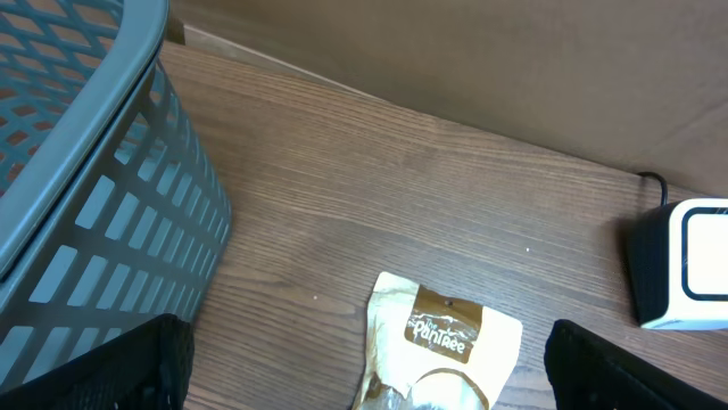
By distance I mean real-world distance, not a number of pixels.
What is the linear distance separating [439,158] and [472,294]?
165 mm

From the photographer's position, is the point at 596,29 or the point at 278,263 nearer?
the point at 596,29

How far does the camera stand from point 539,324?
38.6 centimetres

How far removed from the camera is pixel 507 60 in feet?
1.258

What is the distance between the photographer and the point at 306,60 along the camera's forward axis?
1.686 feet

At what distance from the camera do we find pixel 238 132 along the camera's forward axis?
18.27 inches

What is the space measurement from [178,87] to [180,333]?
483 mm

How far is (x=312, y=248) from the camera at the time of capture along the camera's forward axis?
41.2cm

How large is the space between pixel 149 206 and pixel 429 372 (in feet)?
0.906

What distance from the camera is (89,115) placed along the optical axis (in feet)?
0.470

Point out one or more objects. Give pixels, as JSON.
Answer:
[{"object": "grey mesh basket", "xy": [80, 205]}]

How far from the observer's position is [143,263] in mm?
231

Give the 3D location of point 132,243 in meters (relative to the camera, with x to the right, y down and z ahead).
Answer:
(-0.135, 0.021, 0.213)

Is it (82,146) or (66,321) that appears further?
(66,321)

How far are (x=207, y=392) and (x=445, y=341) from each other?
23.8 centimetres

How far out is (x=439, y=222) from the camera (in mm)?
425

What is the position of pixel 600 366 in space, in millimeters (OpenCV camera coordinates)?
(48, 33, 75)
